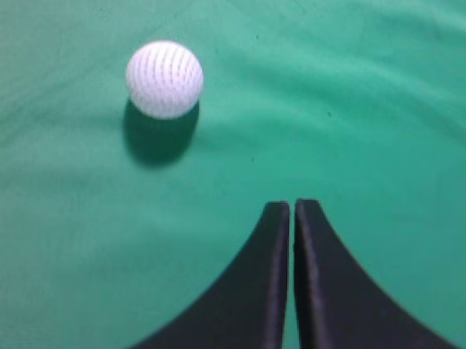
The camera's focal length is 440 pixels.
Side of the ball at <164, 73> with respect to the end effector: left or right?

Left, as far as I can tell.

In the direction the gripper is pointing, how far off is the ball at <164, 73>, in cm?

11.6 centimetres from the fingertips.

